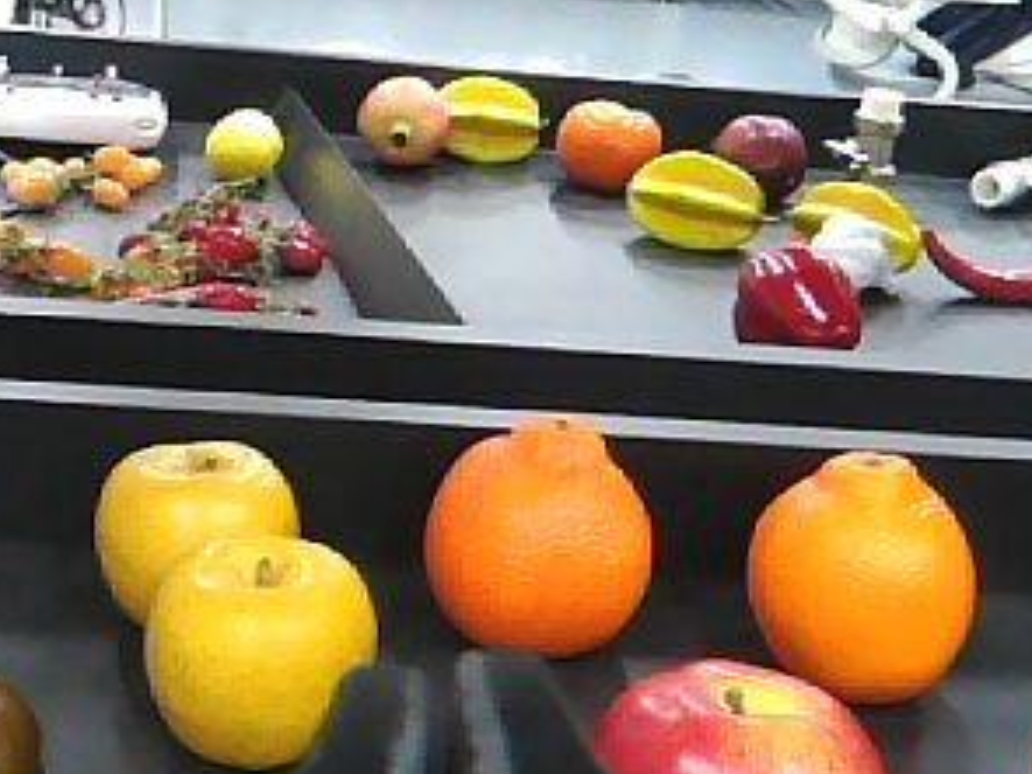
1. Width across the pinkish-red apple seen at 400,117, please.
0.08m
